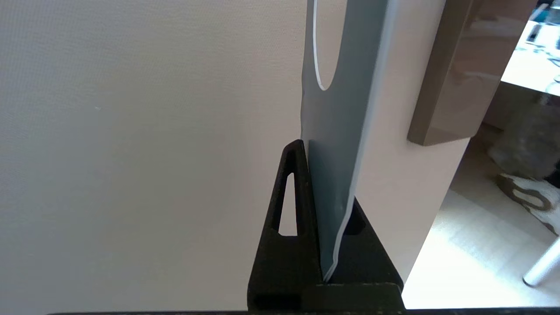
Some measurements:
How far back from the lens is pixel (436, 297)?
about 1.034m

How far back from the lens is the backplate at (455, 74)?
about 0.239m

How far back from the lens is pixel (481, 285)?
about 1.064m

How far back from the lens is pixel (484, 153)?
about 1.703m

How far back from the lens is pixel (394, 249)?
about 0.428m

